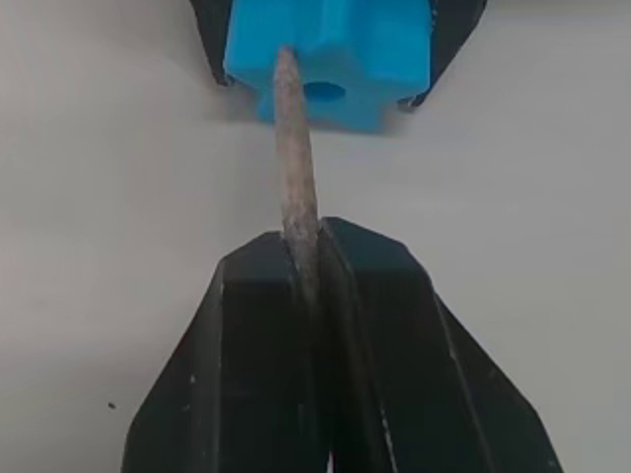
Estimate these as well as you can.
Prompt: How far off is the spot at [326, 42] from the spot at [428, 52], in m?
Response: 0.018

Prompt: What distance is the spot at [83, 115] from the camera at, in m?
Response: 0.135

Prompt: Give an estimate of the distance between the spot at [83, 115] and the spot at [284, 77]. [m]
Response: 0.040

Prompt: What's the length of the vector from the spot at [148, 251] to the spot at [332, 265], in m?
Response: 0.053

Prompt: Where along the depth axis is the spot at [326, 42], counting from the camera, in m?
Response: 0.115

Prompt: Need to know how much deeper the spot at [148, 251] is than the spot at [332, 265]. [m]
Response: 0.044

